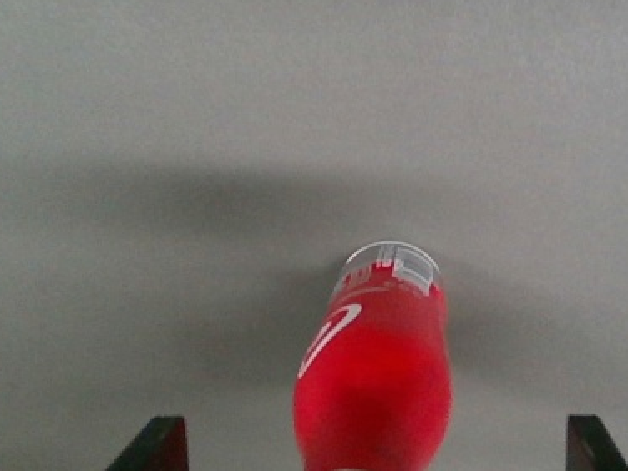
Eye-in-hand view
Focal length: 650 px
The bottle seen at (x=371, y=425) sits 0.5 inches from the gripper's fingertips.
